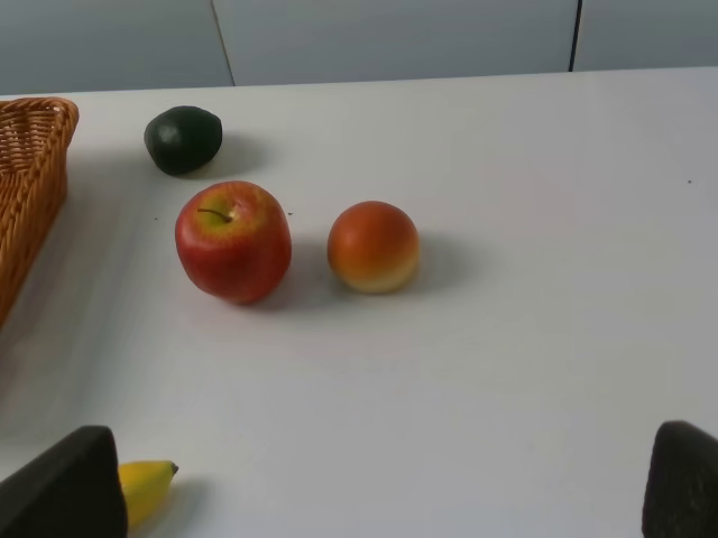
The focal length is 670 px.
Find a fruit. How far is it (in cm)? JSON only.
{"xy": [232, 240], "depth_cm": 44.3}
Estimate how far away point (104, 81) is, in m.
0.812
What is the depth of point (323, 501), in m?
0.387
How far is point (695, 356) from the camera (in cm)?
42.5
